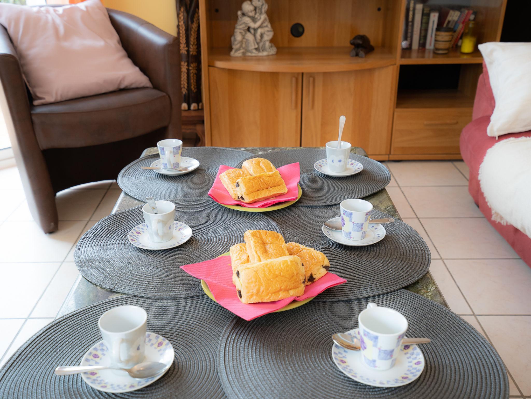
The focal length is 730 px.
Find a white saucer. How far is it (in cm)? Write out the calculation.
Position in the image: (122, 377)
Endpoints: (83, 378), (174, 351)
Apparent size = √((174 − 83)² + (378 − 351)²) = 95 px
Actual size ≈ 12.4 cm
Depth = focal length × actual size ÷ apparent size = 730 × 12.4 ÷ 95 = 95.3 cm
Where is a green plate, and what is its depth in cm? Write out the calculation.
Position in the image: (281, 309)
Endpoints: (201, 283), (312, 299)
Apparent size = √((312 − 201)² + (299 − 283)²) = 112 px
Actual size ≈ 16.3 cm
Depth = focal length × actual size ÷ apparent size = 730 × 16.3 ÷ 112 = 106.2 cm
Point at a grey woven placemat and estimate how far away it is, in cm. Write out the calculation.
Position in the image: (161, 265)
Endpoints: (78, 268), (273, 222)
Apparent size = √((273 − 78)² + (268 − 222)²) = 200 px
Actual size ≈ 33.4 cm
Depth = focal length × actual size ÷ apparent size = 730 × 33.4 ÷ 200 = 121.9 cm
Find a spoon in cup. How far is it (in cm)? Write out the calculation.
Position in the image: (131, 371)
Endpoints: (54, 371), (166, 367)
Apparent size = √((166 − 54)² + (371 − 367)²) = 112 px
Actual size ≈ 14.3 cm
Depth = focal length × actual size ÷ apparent size = 730 × 14.3 ÷ 112 = 93.2 cm
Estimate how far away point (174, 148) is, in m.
1.554
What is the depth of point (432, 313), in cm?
105.2
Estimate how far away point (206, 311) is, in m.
1.061
